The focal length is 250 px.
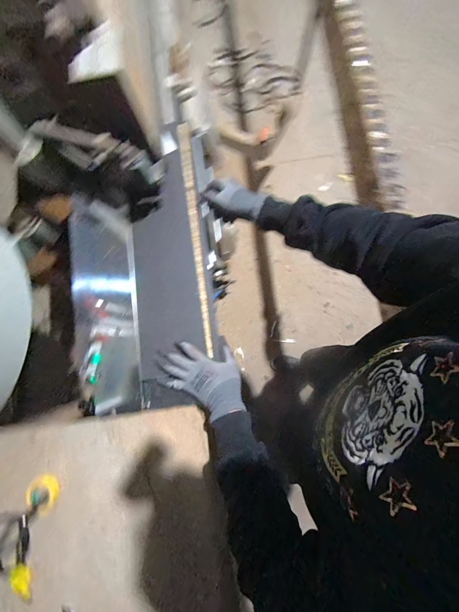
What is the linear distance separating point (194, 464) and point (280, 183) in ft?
5.470

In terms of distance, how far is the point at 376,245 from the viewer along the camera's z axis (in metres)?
0.371

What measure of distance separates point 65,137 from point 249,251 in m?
1.106

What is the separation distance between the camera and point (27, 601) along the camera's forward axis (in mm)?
503

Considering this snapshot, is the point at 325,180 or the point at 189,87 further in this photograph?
the point at 325,180

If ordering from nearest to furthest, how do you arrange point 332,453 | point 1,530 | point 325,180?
1. point 332,453
2. point 1,530
3. point 325,180

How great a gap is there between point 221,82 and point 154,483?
2235 millimetres

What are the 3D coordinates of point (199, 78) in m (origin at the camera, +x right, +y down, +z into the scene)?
(-0.202, -1.509, 1.676)

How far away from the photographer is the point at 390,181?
60.0 centimetres

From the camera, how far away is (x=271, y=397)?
140.4 centimetres

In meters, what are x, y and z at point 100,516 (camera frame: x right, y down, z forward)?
(-0.264, 0.430, 0.516)

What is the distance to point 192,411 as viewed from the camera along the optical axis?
0.540m

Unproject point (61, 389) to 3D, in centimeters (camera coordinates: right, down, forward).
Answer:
(-51.2, 25.3, 76.8)

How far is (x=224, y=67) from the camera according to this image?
167.6cm

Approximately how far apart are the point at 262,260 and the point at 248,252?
9.6 centimetres

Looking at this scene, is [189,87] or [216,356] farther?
[189,87]

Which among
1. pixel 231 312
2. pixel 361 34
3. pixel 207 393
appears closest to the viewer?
pixel 207 393

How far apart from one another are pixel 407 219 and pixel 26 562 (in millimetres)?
957

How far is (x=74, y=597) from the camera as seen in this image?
0.510 meters

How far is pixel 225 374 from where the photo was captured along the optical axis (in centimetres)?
49.2

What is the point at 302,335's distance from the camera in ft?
4.938

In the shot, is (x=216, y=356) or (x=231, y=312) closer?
(x=216, y=356)

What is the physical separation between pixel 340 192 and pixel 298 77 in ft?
2.614
